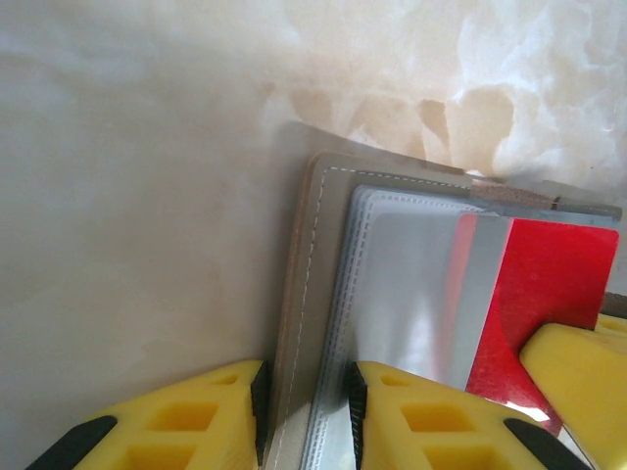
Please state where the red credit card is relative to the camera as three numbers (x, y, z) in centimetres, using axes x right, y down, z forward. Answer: (7.4, 1.5, 11.5)
